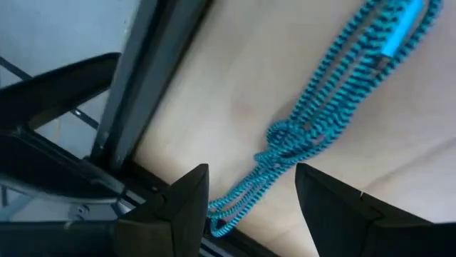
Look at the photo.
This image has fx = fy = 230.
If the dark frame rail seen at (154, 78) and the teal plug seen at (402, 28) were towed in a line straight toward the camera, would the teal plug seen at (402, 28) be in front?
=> yes
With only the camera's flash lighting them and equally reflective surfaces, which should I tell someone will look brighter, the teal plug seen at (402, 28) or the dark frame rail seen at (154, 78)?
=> the teal plug
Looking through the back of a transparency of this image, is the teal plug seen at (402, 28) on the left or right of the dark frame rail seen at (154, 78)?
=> left
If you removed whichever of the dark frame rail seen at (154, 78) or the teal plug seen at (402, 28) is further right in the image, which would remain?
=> the dark frame rail
